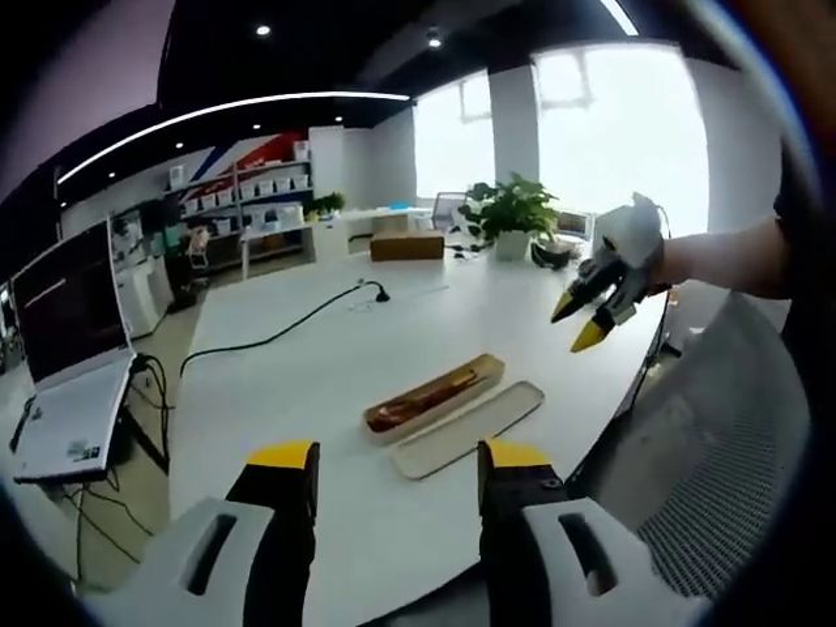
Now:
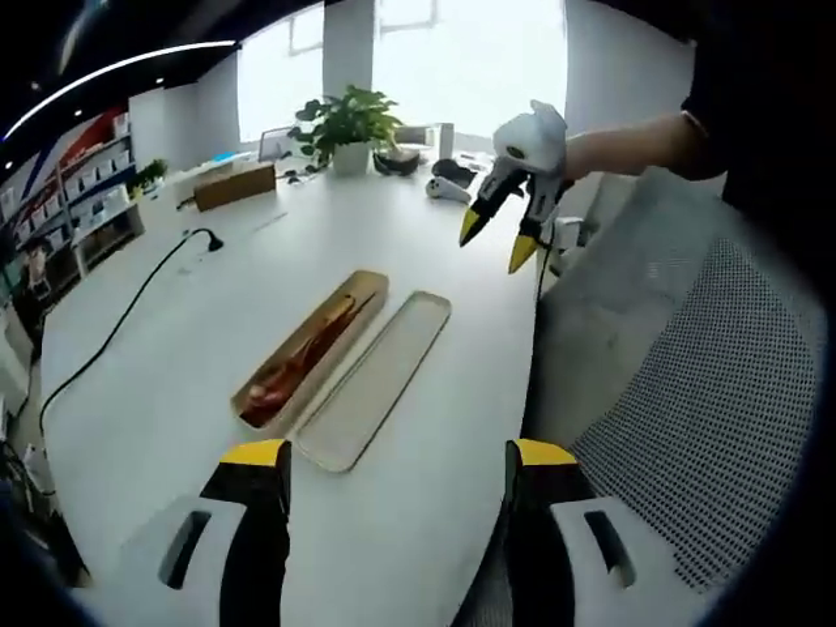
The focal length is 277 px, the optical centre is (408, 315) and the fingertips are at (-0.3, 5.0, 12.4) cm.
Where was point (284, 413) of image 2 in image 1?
[397, 430]
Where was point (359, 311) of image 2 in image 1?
[476, 383]
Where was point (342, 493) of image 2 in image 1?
[408, 491]
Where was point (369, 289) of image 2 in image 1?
[488, 370]
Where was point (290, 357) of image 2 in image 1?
[415, 398]
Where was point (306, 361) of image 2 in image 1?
[425, 404]
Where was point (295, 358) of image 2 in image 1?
[418, 400]
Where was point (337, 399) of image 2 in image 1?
[435, 435]
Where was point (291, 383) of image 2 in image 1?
[409, 414]
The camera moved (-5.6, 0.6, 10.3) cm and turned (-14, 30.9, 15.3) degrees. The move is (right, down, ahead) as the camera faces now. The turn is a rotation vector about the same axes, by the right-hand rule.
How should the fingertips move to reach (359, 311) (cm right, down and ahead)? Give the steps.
In image 1: (476, 383)
Lens distortion: too large to triangulate
Estimated depth ≈ 30.9 cm
Right of the camera = (x - centre x) × depth / focal length = (359 - 408) × 30.9 / 277 = -5.5 cm
Down from the camera = (y - centre y) × depth / focal length = (311 - 315) × 30.9 / 277 = -0.4 cm
From the fingertips = (right, down, depth) - fingertips = (-5.5, -0.4, 30.9) - (-0.3, 5.0, 12.4) = (-5.2, -5.4, 18.5) cm
Between the fingers? no
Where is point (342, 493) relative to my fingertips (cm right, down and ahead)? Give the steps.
In image 1: (408, 491)
Lens distortion: significant, but it mostly cancels in the depth
Corrected for the turn = (408, 491) rotated by (14, -30.9, -15.3) degrees = (295, 434)
Disparity in y = 434 - 493 = -59 px
Pixels from centre = 434 - 315 = 119 px
Depth = (focal length × move down - pixels from centre × move ahead) / disparity = (277 × 0.6 - 119 × 10.3) / (-59) = (166.2 - 1225.7) / (-59) = -1059.5 / (-59) = 18.0 cm
Right of the camera ≈ -5.1 cm
Down from the camera ≈ 13.8 cm
From the fingertips = (right, down, depth) - fingertips = (-5.1, 13.8, 18.0) - (-0.3, 5.0, 12.4) = (-4.8, 8.8, 5.6) cm
Between the fingers? no
